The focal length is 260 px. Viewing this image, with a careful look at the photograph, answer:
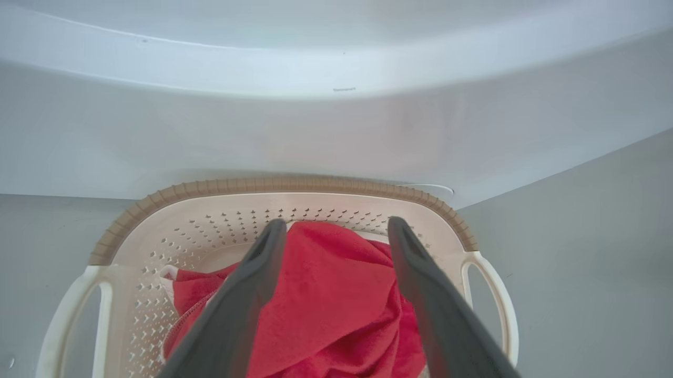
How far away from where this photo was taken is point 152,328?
183 millimetres

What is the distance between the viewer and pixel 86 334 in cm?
19.1

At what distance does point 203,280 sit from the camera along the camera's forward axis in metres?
0.211

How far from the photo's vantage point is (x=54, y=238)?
0.169 metres
